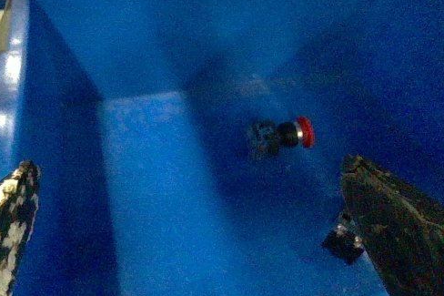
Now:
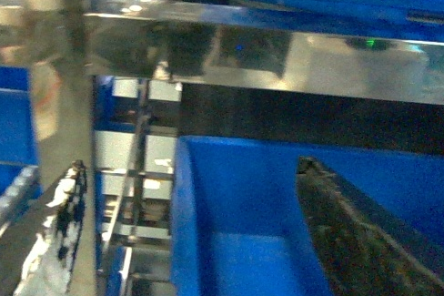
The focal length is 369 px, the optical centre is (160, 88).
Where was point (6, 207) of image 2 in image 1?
out of view
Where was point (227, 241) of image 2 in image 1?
[115, 109]
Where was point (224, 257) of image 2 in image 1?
[112, 127]
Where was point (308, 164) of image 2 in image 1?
on the gripper
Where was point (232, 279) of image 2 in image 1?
[122, 149]
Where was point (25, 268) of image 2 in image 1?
on the gripper
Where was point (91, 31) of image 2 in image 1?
out of view
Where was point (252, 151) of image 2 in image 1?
out of view
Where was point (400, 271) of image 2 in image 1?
on the gripper
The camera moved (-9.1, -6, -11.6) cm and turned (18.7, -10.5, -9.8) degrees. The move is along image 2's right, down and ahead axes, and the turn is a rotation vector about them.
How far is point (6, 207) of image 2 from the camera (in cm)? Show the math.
In image 1: out of view, so can't triangulate
Estimated depth ≈ 64.0 cm
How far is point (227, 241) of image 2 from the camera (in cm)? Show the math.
In image 1: (115, 109)
Lens distortion: small
Without the rotation = (115, 109) rotated by (-18.7, 10.5, 9.8) degrees = (168, 233)
Parallax in x = 168 - 227 = -59 px
Pixels from centre = 168 - 160 = 8 px
Depth = (focal length × move right - pixels from centre × move ahead) / parallax = (369 × (-9.1) - 8 × (-11.6)) / (-59) = (-3357.9 - (-92.8)) / (-59) = -3265.1 / (-59) = 55.3 cm
